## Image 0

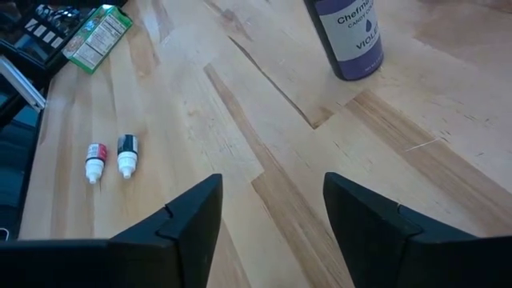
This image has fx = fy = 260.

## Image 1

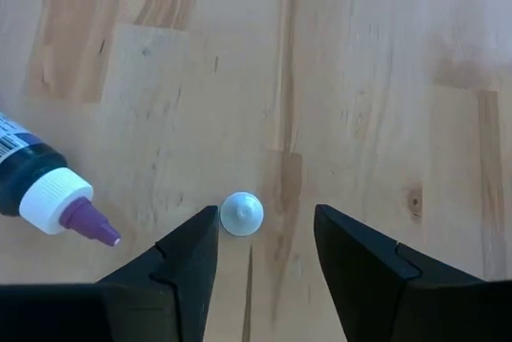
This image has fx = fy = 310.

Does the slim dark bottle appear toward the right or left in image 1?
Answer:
left
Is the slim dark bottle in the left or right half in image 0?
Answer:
right
